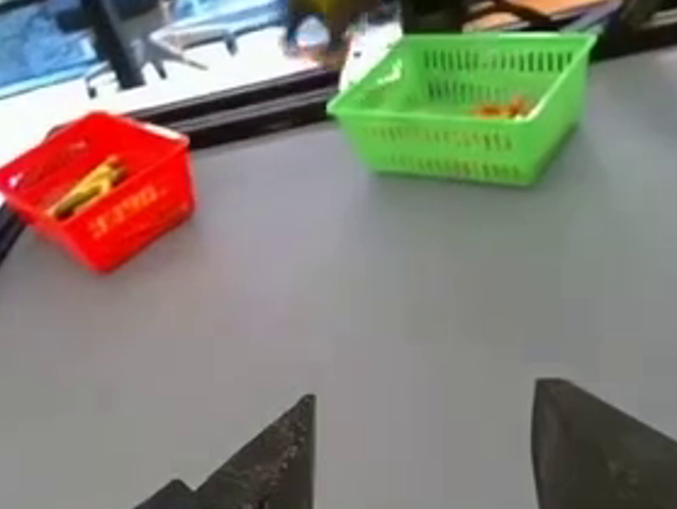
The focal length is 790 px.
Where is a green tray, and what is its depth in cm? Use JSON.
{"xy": [441, 76], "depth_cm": 60.2}
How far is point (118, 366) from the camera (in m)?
0.478
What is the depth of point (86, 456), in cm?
42.4
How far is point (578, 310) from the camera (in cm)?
40.8
